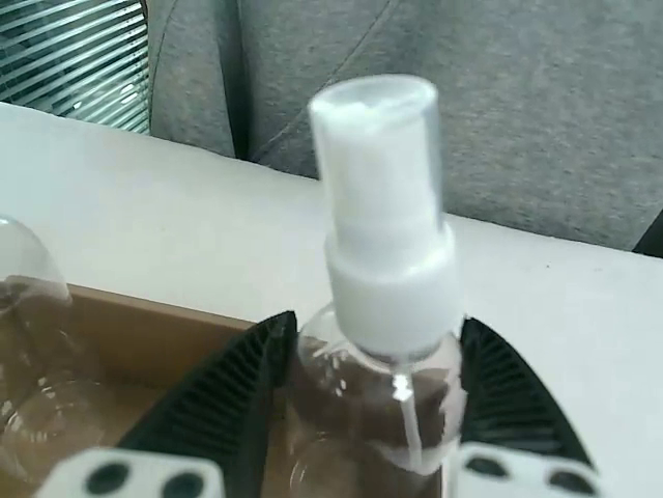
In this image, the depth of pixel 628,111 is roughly 0.262 metres.
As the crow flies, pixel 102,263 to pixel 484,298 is 0.207 metres.
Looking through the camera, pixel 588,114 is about 0.264 metres away.
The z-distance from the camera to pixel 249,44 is 0.305 metres.
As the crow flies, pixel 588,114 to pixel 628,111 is 0.021 metres.
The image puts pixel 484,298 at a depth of 0.253 metres.
